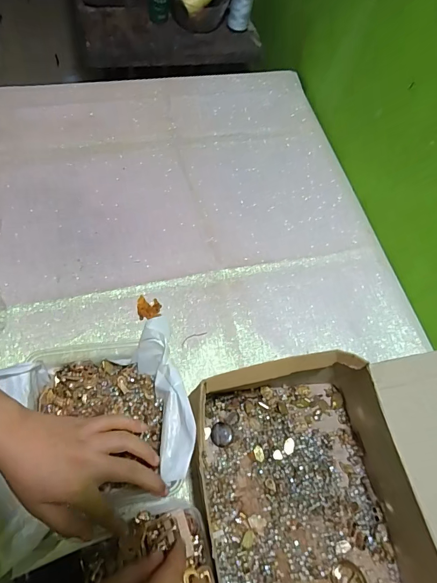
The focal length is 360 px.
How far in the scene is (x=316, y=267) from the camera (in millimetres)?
587

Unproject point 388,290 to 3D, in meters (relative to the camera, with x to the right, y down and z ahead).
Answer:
(0.250, -0.001, 0.590)

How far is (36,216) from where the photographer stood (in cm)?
52.4

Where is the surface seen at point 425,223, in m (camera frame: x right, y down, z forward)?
(0.279, -0.095, 0.544)

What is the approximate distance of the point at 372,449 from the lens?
432mm

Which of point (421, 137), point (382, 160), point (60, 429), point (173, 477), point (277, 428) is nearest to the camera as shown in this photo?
point (60, 429)

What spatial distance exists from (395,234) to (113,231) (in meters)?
0.430

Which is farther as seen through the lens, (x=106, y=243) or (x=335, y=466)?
(x=106, y=243)

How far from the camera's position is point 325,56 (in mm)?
681

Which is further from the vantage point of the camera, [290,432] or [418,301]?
[418,301]

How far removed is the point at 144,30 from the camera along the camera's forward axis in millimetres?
740

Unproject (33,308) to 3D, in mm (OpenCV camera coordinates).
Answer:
(-258, 23, 467)

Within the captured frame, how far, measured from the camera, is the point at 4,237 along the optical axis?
0.502m

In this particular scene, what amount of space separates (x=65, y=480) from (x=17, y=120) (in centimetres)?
59.4

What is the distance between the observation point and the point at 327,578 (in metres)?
0.412

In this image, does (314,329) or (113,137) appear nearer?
(314,329)

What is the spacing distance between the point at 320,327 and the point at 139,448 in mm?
325

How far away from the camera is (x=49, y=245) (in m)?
0.510

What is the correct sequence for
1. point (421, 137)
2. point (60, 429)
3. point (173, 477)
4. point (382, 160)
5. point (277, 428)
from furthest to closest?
point (382, 160) > point (421, 137) > point (277, 428) > point (173, 477) > point (60, 429)

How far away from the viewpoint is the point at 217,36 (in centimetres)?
76.4

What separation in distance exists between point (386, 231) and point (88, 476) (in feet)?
1.762

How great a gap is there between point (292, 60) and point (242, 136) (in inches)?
8.55

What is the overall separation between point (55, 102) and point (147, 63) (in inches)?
8.80
